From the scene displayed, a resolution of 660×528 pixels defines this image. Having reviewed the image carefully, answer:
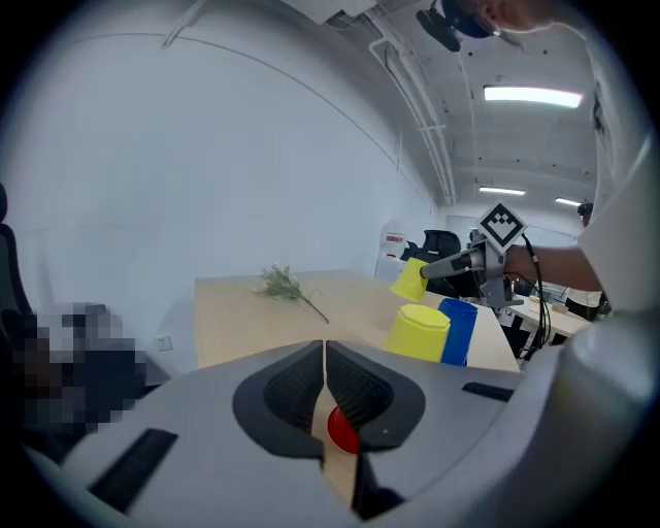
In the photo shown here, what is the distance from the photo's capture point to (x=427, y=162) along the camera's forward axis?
2910 mm

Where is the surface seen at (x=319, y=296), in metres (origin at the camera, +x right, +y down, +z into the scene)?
(-0.031, 0.123, 0.574)

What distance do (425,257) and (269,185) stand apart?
126.7 cm

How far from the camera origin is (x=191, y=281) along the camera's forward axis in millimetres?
618

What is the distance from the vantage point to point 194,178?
545mm

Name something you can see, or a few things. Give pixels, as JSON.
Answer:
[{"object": "red cup", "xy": [340, 431]}]

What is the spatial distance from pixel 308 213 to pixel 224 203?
21.62 inches

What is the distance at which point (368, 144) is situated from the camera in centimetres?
139.1

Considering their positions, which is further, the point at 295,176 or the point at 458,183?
the point at 458,183

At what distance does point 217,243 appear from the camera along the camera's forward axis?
0.689 metres

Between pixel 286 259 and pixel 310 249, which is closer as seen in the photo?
pixel 286 259

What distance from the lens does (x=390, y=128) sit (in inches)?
65.01

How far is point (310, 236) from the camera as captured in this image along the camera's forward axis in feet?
3.634

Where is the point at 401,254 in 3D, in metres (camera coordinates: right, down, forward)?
(0.911, -0.118, 1.799)

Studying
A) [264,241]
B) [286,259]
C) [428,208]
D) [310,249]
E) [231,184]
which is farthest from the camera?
[428,208]

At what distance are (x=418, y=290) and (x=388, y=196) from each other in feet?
6.249

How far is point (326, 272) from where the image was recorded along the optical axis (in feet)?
3.360

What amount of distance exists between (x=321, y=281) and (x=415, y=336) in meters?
0.702
